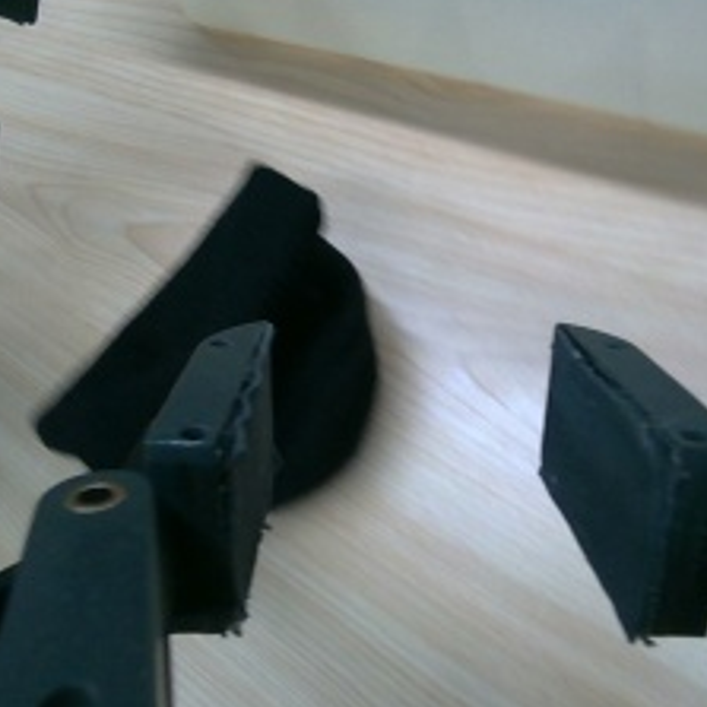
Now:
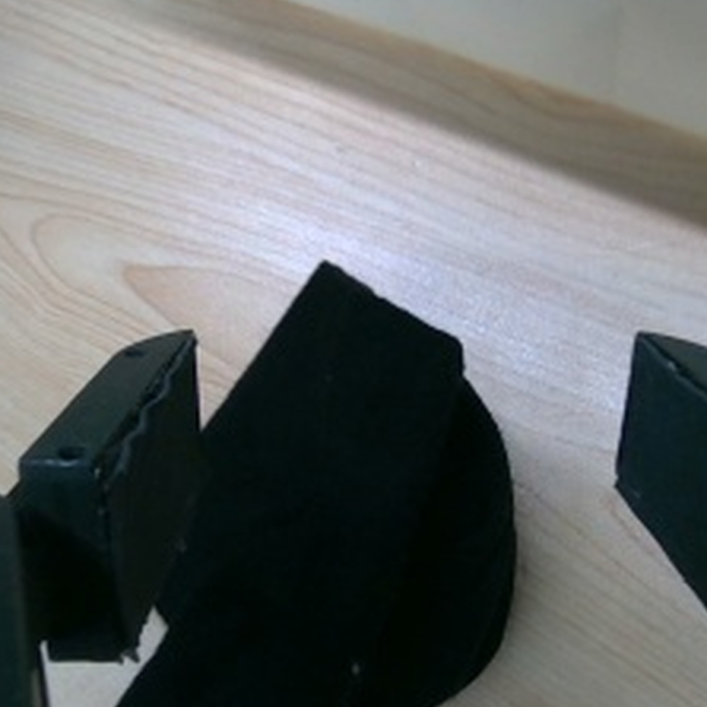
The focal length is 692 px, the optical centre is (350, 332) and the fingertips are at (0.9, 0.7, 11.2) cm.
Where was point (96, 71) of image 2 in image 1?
[125, 98]
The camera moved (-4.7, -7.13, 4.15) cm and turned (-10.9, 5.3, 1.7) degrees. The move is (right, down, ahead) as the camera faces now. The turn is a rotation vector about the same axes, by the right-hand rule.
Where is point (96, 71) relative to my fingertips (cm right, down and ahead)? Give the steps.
Match in image 1: (125, 98)
Lens distortion: small
Without the rotation = (125, 98) rotated by (10.9, -5.3, -1.7) degrees = (17, -65)
Disparity in y = -65 - 71 = -136 px
Pixels from centre = -65 - 332 = -397 px
Depth = (focal length * move down - pixels from centre * move ahead) / disparity = (692 * (-7.13) - (-397) * 4.15) / (-136) = (-4933.96 - (-1647.55)) / (-136) = -3286.41 / (-136) = 24.2 cm
Right of the camera = (x - centre x) * depth / focal length = (96 - 350) * 24.2 / 692 = -8.9 cm
Down from the camera = (y - centre y) * depth / focal length = (71 - 332) * 24.2 / 692 = -9.1 cm
From the fingertips = (right, down, depth) - fingertips = (-8.9, -9.1, 24.2) - (0.9, 0.7, 11.2) = (-9.8, -9.8, 13.0) cm
Between the fingers? no
